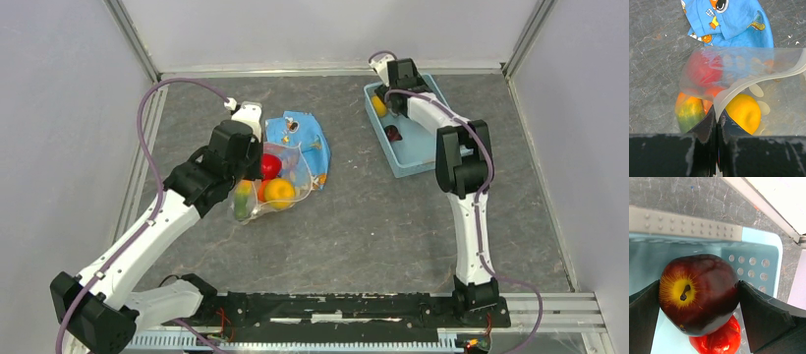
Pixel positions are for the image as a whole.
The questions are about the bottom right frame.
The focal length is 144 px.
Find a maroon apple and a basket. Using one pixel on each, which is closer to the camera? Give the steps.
Maroon apple: pixel (702, 282), depth ≈ 10.9 cm
Basket: pixel (680, 223), depth ≈ 7.8 cm
Compare the depths: 7.8 < 10.9
Closer to the camera: basket
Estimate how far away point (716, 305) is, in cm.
10.8
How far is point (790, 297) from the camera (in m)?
0.392
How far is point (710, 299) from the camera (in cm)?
10.6
